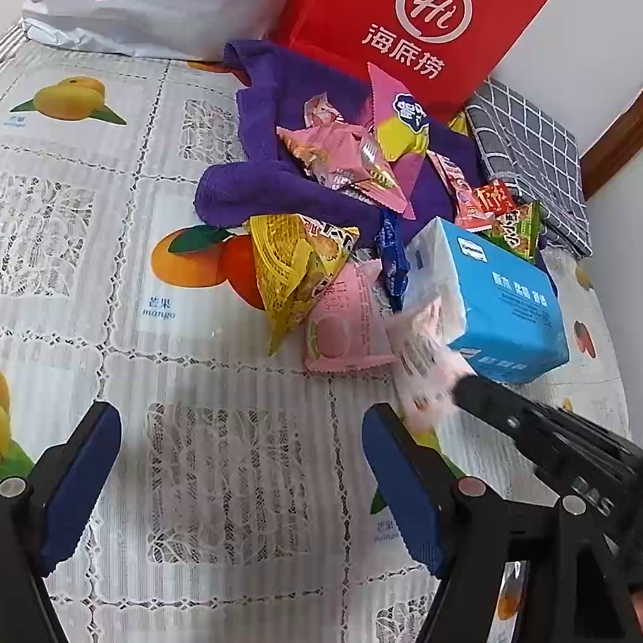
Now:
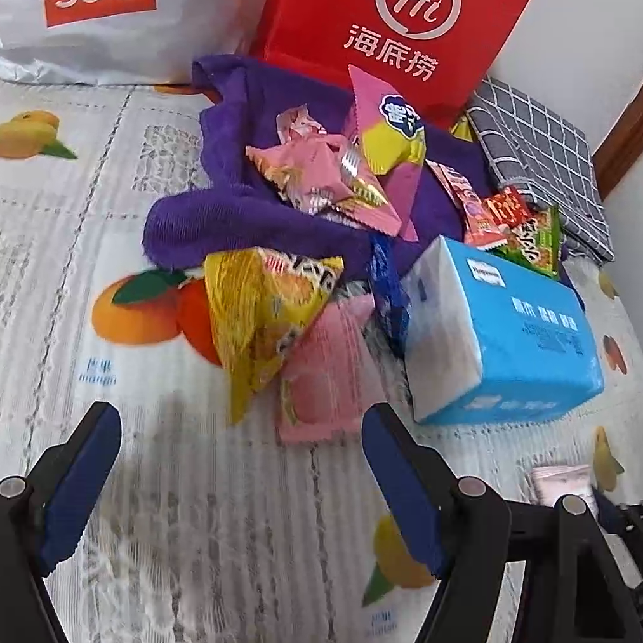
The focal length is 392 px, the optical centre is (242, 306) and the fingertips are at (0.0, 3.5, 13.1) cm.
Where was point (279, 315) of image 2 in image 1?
[318, 266]
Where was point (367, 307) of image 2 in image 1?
[376, 269]
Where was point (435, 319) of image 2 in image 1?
[429, 283]
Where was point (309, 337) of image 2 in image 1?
[331, 288]
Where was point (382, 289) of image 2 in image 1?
[390, 255]
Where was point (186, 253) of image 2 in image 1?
[234, 214]
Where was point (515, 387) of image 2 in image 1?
[492, 345]
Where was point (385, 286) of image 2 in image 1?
[393, 253]
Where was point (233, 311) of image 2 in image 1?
[286, 260]
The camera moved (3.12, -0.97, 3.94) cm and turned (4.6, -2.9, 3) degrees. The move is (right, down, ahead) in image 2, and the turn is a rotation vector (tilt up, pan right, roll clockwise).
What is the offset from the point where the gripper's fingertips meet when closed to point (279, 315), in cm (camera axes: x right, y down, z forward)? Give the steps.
In image 1: (318, 266)
Lens distortion: small
With the camera's turn undone = (318, 266) rotated by (-4.6, 2.9, -3) degrees = (337, 293)
Shift in x = 337 - 279 = 58 px
Pixels from centre = 337 - 242 = 95 px
Depth = (focal length · move right - pixels from centre · move ahead) / shift = (392 · 3.12 - 95 · 3.94) / 58 = (1223.04 - 374.3) / 58 = 848.74 / 58 = 14.6 cm
Right of the camera = (x - centre x) · depth / focal length = (279 - 242) · 14.6 / 392 = 1.4 cm
Down from the camera = (y - centre y) · depth / focal length = (315 - 306) · 14.6 / 392 = 0.3 cm
From the fingertips = (right, down, depth) - fingertips = (1.4, 0.3, 14.6) - (0.0, 3.5, 13.1) = (1.4, -3.2, 1.5) cm
Between the fingers? no
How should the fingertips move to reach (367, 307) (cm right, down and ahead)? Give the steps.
In image 1: (376, 269)
Lens distortion: too large to triangulate
Estimated depth ≈ 18.9 cm
Right of the camera ≈ 6.3 cm
Down from the camera ≈ 0.1 cm
From the fingertips = (right, down, depth) - fingertips = (6.3, 0.1, 18.9) - (0.0, 3.5, 13.1) = (6.3, -3.4, 5.8) cm
Between the fingers? no
